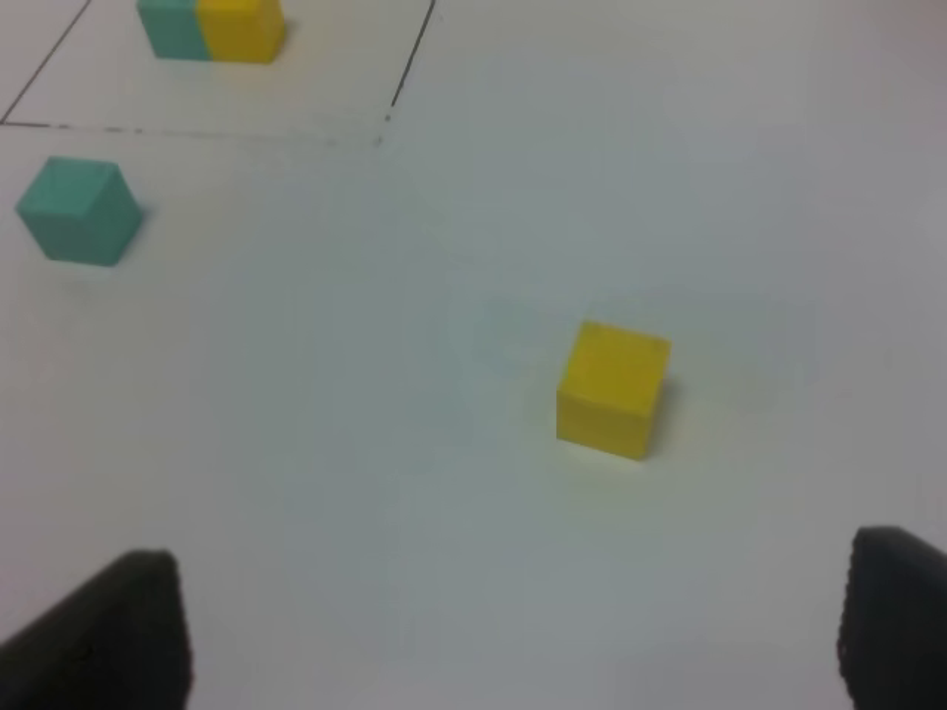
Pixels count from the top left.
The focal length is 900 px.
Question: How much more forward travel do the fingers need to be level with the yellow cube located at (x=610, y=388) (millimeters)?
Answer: 237

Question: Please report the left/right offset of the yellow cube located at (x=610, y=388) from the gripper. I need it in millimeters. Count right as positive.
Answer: 60

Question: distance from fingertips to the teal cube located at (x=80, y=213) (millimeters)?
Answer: 402

